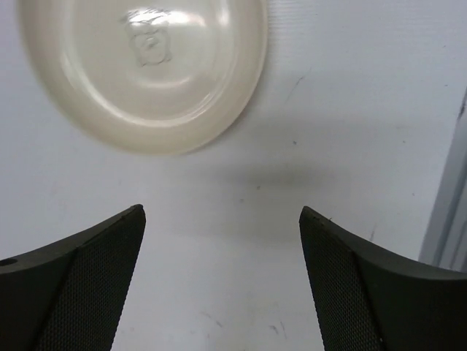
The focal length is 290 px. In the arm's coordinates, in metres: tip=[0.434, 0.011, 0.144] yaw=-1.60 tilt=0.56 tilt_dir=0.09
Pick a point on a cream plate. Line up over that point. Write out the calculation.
Cream plate: pixel (155, 76)
Going straight down, the gripper lands at: (238, 150)
Gap right in the image ≈ -0.077 m
Gap up in the image ≈ 0.068 m
Image right, in the arm's axes = (cos(yaw), sin(yaw)) = (cos(-1.60), sin(-1.60)) = (-0.029, -1.000)
Image up, in the arm's axes = (-sin(yaw), cos(yaw)) = (1.000, -0.029)
Move = gap right × image right + gap up × image up = -0.077 × (-0.029, -1.000) + 0.068 × (1.000, -0.029) = (0.070, 0.075) m
Goal = tip + move = (0.434, 0.011) + (0.070, 0.075) = (0.504, 0.086) m
Length of the move = √(0.070² + 0.075²) = 0.103 m
Lined up before the move (within 0.02 m)? 0.103 ≥ 0.02, so no
